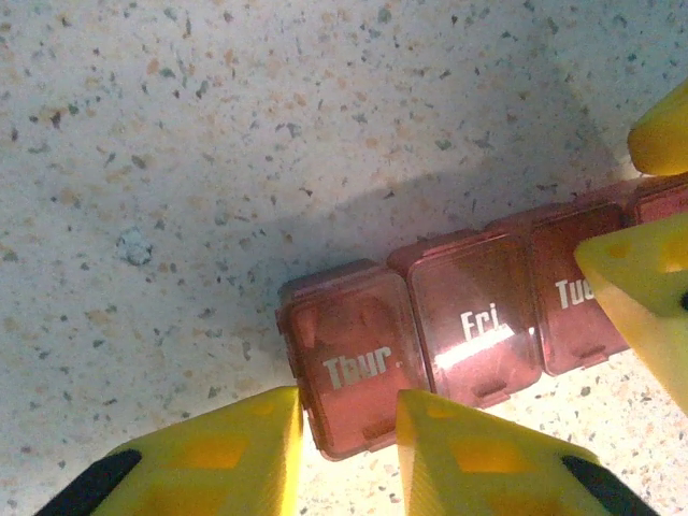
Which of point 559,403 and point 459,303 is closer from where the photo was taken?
point 459,303

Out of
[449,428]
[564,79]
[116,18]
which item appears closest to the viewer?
[449,428]

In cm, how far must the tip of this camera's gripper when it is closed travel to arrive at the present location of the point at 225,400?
3.5

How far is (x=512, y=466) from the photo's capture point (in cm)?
6.6

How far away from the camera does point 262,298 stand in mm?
106

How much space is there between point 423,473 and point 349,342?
0.100 ft

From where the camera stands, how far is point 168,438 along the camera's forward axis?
0.220 ft

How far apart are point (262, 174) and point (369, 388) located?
5.6cm

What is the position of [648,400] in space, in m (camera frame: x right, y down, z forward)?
(0.102, 0.048, 0.138)

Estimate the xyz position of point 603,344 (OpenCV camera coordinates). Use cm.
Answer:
(6.5, 2.2, 10.4)

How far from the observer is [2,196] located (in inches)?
3.59

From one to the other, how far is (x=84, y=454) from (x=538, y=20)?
16.2 cm

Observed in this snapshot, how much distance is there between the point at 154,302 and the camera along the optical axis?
10.1 centimetres

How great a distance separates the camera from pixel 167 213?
9.9cm

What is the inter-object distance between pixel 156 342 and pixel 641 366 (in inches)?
5.82

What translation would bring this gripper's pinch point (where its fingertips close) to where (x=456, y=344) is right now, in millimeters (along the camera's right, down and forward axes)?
(24, -15, 0)

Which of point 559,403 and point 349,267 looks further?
point 559,403

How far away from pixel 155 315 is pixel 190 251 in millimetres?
18

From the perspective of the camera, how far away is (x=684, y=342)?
63 millimetres

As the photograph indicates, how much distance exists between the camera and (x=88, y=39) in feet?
0.297

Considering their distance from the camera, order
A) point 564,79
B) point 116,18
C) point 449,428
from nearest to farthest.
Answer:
point 449,428 < point 116,18 < point 564,79

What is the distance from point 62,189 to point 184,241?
0.093 feet

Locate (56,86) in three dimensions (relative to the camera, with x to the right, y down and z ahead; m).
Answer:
(-0.063, -0.037, 0.091)

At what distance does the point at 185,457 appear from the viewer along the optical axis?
65 mm

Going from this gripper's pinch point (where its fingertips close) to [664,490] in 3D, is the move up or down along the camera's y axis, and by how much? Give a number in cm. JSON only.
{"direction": "down", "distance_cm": 4.7}

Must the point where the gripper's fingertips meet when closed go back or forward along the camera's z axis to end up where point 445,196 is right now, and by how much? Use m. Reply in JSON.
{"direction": "forward", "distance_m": 0.020}
